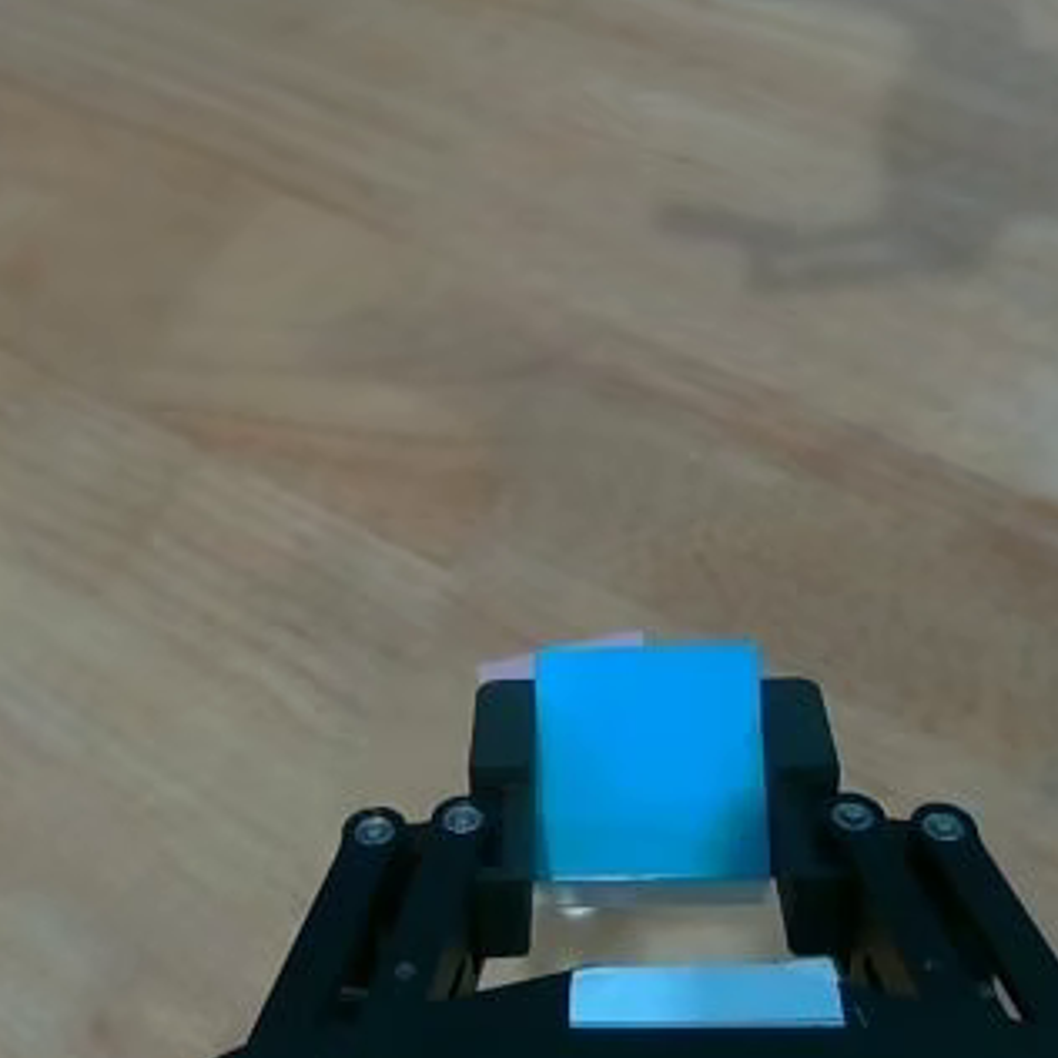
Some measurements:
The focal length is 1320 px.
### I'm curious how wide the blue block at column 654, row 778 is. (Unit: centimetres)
2.8 cm

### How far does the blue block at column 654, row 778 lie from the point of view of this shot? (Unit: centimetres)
16.2 cm

